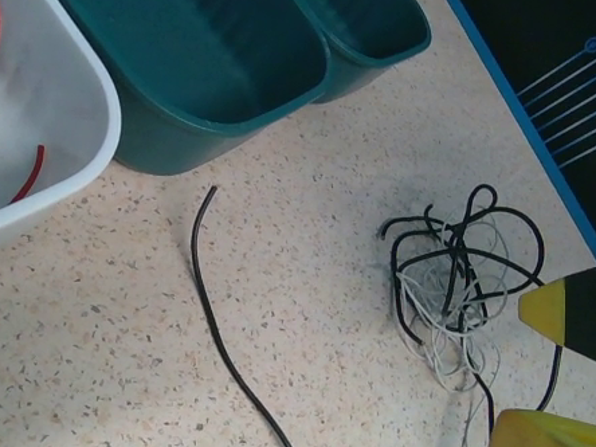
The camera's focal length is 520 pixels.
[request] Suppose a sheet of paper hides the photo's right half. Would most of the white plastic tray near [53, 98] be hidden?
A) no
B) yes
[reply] A)
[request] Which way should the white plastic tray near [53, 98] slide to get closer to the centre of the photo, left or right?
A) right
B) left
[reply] A)
